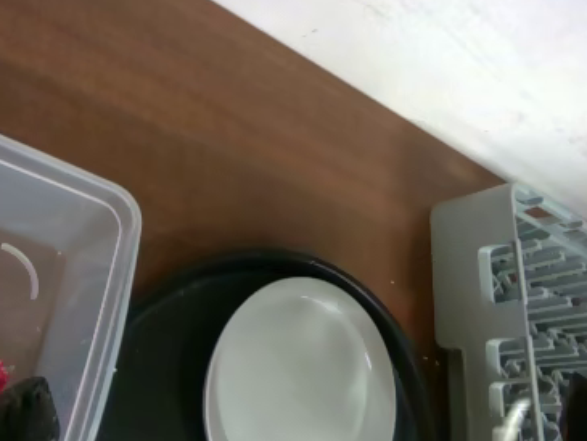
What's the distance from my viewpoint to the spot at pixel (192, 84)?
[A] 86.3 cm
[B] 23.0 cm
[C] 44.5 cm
[C] 44.5 cm

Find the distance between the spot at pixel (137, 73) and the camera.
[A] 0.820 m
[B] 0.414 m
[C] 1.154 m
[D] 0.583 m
[B] 0.414 m

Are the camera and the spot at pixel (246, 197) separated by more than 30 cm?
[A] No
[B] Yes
[B] Yes

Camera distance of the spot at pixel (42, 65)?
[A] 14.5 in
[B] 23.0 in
[A] 14.5 in

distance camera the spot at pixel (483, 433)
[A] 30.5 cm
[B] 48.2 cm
[B] 48.2 cm

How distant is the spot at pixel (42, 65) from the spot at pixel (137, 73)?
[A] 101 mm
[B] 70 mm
[B] 70 mm

